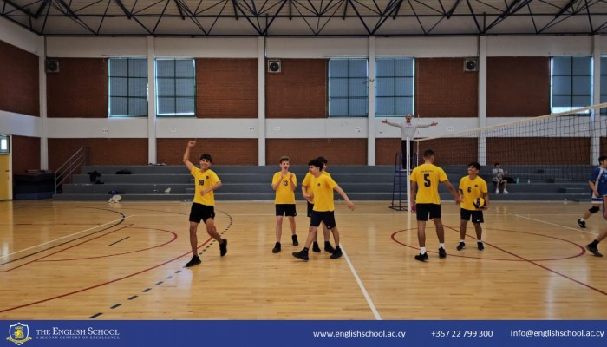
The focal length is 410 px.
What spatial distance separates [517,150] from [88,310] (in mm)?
22859

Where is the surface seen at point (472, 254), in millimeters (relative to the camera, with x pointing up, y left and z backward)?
(-1471, -3060, -7348)

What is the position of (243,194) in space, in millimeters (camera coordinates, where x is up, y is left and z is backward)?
(-1018, 2888, -19406)

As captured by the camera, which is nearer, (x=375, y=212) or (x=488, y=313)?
(x=488, y=313)

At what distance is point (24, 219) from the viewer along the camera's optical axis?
1269 cm

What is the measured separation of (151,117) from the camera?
862 inches

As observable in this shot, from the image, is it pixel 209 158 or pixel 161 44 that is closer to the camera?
pixel 209 158

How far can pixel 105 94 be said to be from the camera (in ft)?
72.6

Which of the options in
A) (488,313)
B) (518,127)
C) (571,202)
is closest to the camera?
(488,313)

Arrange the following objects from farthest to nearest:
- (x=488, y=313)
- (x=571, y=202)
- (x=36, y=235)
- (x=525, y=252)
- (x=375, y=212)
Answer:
(x=571, y=202) > (x=375, y=212) > (x=36, y=235) > (x=525, y=252) > (x=488, y=313)

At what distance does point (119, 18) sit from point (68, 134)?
683cm

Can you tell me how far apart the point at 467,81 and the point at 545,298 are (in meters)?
19.5

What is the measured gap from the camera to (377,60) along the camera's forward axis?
22406 mm

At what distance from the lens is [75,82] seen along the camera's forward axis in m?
22.1

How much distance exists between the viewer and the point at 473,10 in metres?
20.9

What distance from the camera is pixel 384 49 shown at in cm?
2217

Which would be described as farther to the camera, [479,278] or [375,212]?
[375,212]

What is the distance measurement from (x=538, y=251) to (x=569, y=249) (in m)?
0.71

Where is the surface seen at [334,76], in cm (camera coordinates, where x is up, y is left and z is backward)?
(535, -170, -2239)

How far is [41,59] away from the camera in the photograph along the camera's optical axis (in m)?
21.8

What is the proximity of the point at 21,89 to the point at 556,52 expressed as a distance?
28.1 metres

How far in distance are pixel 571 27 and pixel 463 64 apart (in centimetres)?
591

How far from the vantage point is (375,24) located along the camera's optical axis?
21.7 m
